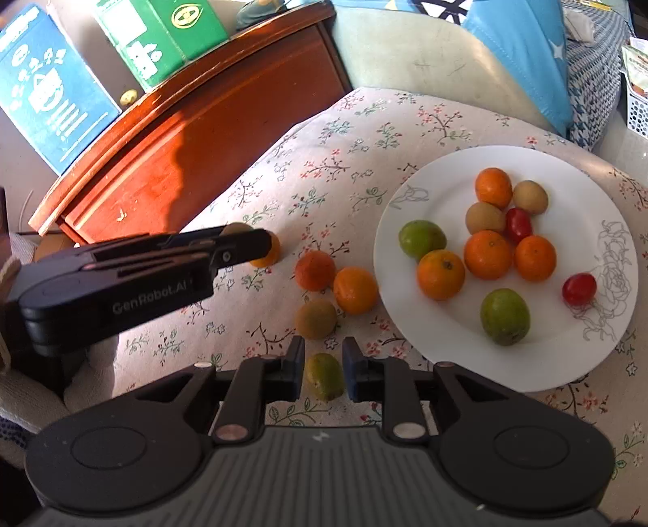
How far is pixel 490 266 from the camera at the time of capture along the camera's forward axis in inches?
6.50

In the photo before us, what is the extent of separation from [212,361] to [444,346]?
7.28 inches

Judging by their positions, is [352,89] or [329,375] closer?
[329,375]

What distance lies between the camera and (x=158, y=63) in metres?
0.241

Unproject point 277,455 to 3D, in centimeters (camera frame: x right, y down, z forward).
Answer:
(-0.8, 3.5, 5.0)

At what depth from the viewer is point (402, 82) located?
1.118 ft

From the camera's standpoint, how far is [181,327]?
0.276 m

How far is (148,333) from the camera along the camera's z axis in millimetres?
291

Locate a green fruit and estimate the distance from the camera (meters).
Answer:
[324, 376], 0.174 meters

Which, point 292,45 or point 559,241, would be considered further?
point 292,45

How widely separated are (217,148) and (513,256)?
359 millimetres

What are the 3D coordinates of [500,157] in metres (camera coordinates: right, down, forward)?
(0.158, -0.101, 0.217)

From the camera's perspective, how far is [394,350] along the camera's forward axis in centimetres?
18.8

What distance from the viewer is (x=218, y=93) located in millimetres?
315

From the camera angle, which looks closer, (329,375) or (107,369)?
(107,369)

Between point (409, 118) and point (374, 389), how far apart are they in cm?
32.3

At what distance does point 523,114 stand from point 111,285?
365 millimetres

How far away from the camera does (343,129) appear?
35.3 cm
